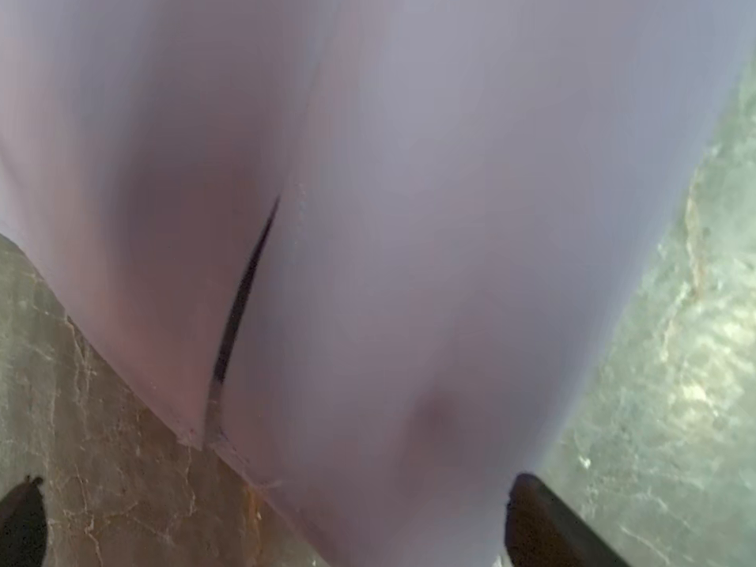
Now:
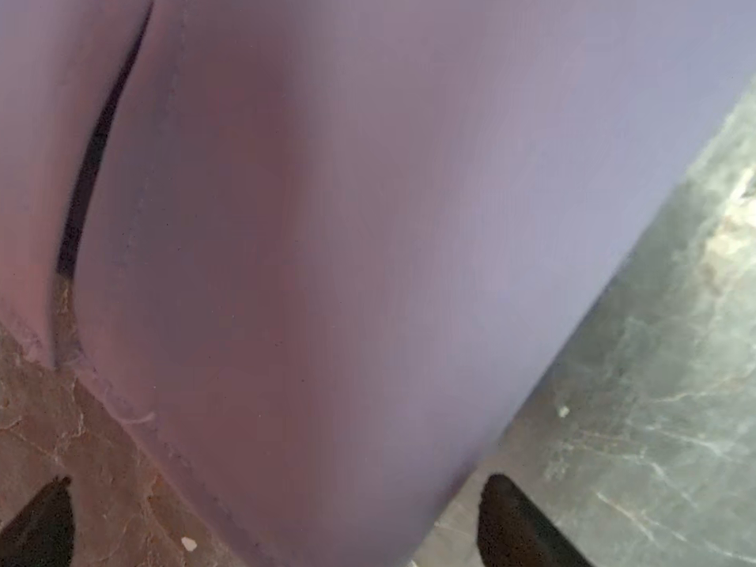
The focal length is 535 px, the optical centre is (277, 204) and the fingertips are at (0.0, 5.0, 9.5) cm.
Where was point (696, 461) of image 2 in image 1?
[687, 495]
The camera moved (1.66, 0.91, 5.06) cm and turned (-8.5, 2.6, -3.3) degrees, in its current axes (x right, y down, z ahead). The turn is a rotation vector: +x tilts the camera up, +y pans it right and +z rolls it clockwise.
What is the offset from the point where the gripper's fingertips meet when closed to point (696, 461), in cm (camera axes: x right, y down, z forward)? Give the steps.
Same point in image 1: (687, 495)
Lens distortion: small
Corrected for the turn = (687, 495) rotated by (8.5, -2.6, 3.3) degrees = (611, 412)
Parallax in x = 611 − 696 = -85 px
Pixels from centre = 611 − 277 = 334 px
Depth = (focal length × move right − pixels from centre × move ahead) ÷ parallax = (535 × 1.66 − 334 × 5.06) ÷ (-85) = (888.1 − 1690.04) ÷ (-85) = -801.94 ÷ (-85) = 9.4 cm
Right of the camera ≈ 7.4 cm
Down from the camera ≈ 4.3 cm
From the fingertips = (right, down, depth) − fingertips = (7.4, 4.3, 9.4) − (0.0, 5.0, 9.5) = (7.4, -0.7, -0.1) cm
If I closed now, would that point be between the fingertips? no
